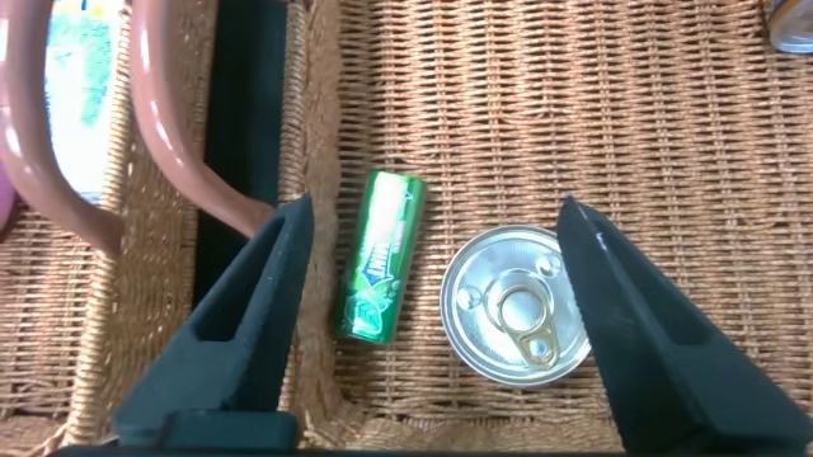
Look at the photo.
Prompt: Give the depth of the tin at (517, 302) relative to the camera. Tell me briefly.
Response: From the viewpoint of this photo, the tin at (517, 302) is 16.8cm away.

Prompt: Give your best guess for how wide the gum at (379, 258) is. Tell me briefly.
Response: The breadth of the gum at (379, 258) is about 2.9cm.

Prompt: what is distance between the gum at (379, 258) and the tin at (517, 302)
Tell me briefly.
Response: The vector from the gum at (379, 258) to the tin at (517, 302) has a length of 6.9cm.

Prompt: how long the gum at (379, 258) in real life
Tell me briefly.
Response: The longest visible dimension of the gum at (379, 258) is 8.3cm.

